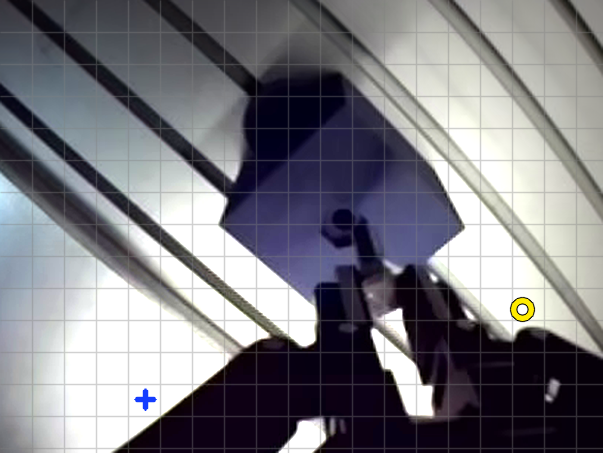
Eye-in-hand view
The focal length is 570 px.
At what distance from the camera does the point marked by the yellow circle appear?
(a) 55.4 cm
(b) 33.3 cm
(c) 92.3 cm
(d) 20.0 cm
(b)
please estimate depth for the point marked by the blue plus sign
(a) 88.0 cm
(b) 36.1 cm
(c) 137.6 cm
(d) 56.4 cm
(b)
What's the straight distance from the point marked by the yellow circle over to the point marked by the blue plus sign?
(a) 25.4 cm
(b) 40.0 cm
(a)
